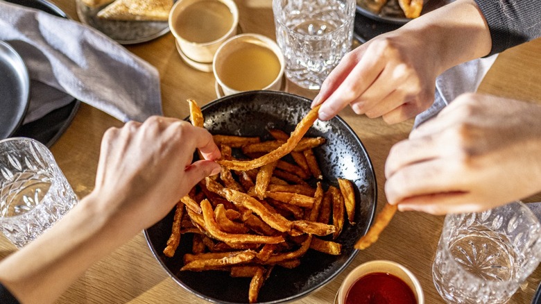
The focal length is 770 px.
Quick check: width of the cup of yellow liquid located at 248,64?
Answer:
~0.075 m
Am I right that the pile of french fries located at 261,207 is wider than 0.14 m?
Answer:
yes
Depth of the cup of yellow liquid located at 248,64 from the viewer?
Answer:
~0.815 m
